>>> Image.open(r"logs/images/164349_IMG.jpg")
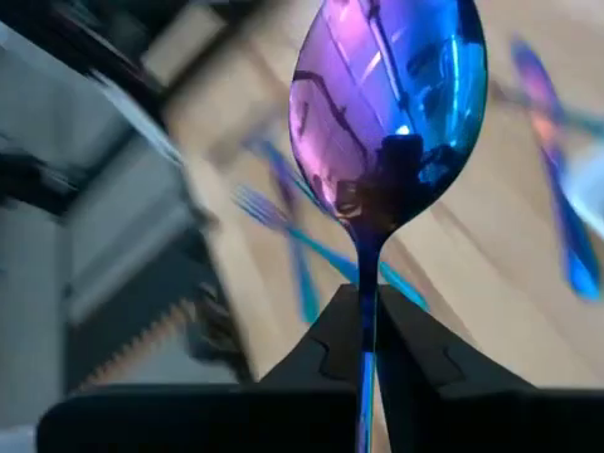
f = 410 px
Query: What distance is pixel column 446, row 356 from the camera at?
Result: 0.065 m.
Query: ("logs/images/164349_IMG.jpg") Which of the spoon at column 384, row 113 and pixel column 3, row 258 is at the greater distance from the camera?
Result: Pixel column 3, row 258.
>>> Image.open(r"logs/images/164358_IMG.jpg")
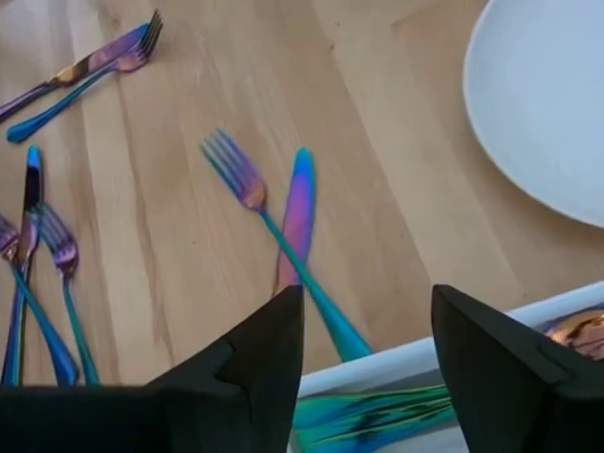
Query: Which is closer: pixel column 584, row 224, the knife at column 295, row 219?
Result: Pixel column 584, row 224.
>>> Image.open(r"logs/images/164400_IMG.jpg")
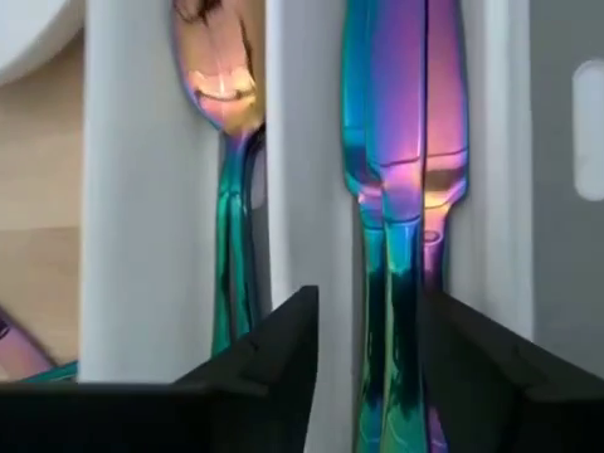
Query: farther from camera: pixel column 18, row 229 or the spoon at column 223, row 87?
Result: Pixel column 18, row 229.
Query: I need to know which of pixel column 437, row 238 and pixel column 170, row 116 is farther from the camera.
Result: Pixel column 170, row 116.
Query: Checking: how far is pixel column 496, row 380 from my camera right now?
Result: 0.063 m.
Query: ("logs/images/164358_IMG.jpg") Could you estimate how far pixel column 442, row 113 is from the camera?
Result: 0.270 m.
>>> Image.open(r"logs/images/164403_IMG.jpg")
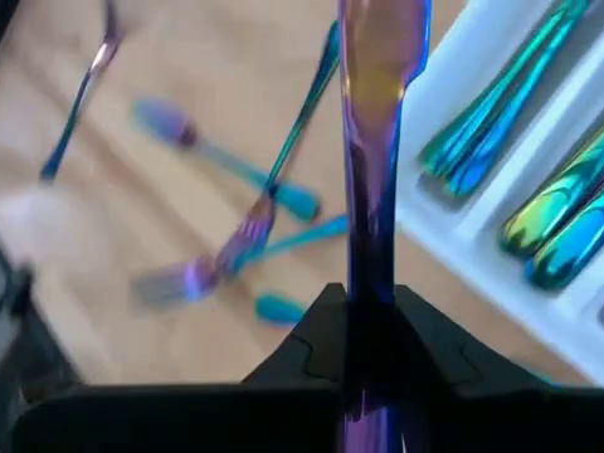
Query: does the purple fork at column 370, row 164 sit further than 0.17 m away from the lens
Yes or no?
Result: No.
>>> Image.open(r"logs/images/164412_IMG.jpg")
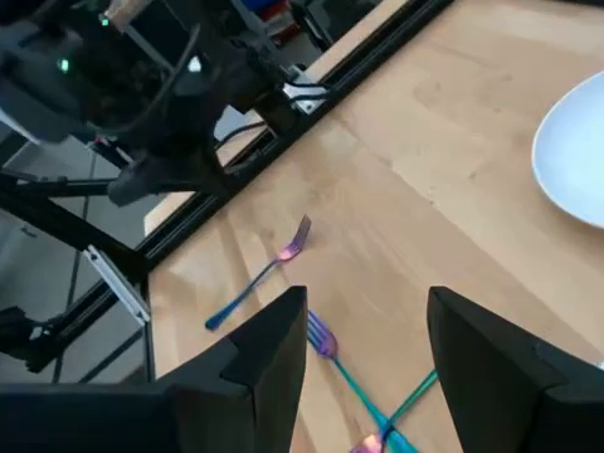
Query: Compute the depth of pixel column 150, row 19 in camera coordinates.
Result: 2.584 m.
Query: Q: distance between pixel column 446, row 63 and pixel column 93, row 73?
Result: 0.455 m.
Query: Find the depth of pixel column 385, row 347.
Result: 0.382 m.
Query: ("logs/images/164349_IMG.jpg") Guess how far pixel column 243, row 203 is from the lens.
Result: 0.495 m.
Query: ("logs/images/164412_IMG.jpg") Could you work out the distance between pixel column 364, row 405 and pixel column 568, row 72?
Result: 0.413 m.
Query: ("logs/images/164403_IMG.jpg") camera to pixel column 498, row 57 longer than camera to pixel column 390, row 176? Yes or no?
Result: Yes.
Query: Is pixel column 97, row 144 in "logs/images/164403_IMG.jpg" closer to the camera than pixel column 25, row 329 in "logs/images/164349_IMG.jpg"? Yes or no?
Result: Yes.
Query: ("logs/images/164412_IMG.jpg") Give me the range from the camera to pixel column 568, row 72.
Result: 0.427 m.
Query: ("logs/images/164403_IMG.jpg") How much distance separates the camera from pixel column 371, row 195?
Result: 0.080 m.
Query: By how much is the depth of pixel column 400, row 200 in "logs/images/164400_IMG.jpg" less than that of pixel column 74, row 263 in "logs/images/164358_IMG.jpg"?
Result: 0.224 m.
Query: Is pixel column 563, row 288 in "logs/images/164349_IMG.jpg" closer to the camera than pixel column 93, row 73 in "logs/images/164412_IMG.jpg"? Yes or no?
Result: Yes.
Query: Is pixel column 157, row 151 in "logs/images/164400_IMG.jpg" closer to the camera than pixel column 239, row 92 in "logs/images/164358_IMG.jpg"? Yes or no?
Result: Yes.
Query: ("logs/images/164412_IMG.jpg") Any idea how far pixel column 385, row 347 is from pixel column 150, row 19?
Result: 2.798 m.
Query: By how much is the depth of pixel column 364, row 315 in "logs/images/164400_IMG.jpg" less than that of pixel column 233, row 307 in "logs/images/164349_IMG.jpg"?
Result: 0.307 m.
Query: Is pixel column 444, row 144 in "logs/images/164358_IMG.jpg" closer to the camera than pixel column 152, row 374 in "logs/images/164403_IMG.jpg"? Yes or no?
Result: Yes.
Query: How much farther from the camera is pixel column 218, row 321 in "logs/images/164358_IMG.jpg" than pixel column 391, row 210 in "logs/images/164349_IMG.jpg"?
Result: 0.203 m.
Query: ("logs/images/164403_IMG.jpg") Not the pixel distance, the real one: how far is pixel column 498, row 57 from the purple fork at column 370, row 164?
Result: 0.189 m.
